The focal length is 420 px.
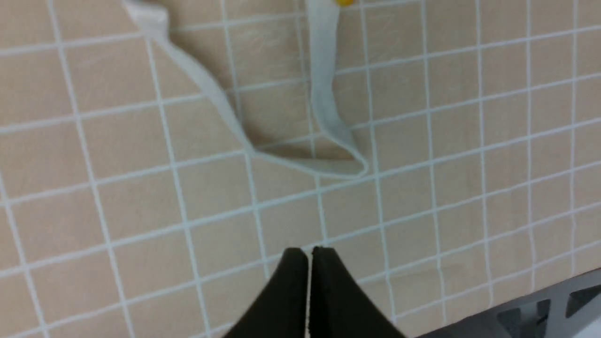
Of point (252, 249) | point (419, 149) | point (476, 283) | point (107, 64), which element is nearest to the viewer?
point (107, 64)

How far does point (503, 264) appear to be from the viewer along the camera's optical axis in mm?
372

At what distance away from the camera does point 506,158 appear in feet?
1.156

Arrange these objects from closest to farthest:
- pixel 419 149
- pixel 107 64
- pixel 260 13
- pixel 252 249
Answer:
1. pixel 107 64
2. pixel 260 13
3. pixel 252 249
4. pixel 419 149

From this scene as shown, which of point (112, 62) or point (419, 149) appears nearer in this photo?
point (112, 62)

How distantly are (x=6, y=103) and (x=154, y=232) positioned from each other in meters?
0.112

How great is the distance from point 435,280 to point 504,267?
0.230ft

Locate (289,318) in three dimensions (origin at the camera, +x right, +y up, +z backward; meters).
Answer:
(-0.002, -0.027, -0.079)

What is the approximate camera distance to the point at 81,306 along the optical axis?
271 millimetres

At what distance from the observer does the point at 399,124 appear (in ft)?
1.042

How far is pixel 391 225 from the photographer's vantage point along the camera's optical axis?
33.1cm

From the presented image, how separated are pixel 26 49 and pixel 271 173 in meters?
0.161

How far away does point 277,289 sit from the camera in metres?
0.090

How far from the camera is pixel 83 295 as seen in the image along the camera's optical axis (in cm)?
27.1

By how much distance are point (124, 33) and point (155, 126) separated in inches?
2.25

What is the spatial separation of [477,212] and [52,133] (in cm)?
31.4

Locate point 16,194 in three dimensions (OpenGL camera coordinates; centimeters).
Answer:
(-16.8, -1.2, -25.0)

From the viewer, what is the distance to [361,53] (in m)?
0.300

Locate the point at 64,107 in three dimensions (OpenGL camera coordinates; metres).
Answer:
(-0.140, 0.039, -0.251)

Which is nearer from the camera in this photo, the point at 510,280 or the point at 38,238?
the point at 38,238

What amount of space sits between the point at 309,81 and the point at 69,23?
149mm

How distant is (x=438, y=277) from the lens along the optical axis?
353 mm

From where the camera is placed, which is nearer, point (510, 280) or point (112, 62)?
point (112, 62)
